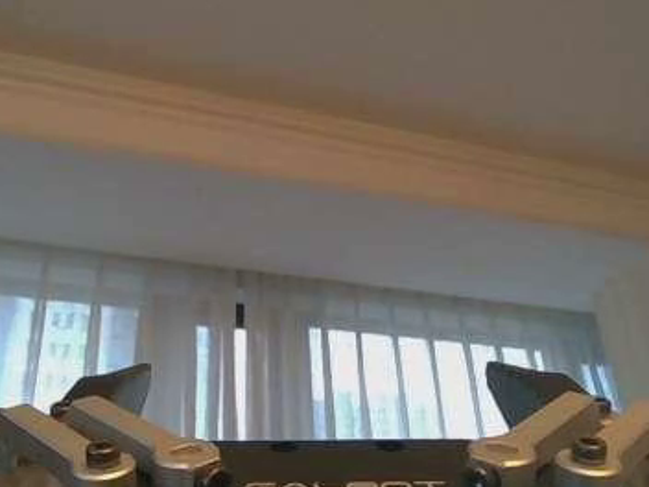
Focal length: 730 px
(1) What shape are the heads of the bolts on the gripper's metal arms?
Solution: The bolt heads are round.
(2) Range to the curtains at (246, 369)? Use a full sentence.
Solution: In camera coordinates, the curtains at (246, 369) has a depth of 2.84 m.
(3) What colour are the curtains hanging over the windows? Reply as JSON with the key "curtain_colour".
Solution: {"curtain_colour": "white"}
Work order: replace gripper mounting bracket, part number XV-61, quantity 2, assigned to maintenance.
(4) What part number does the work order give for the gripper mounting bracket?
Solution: The part number is XV-61.
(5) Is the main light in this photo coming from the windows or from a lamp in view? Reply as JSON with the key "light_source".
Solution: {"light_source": "windows"}
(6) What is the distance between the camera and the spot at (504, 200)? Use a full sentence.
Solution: The spot at (504, 200) is at a depth of 2.41 m.
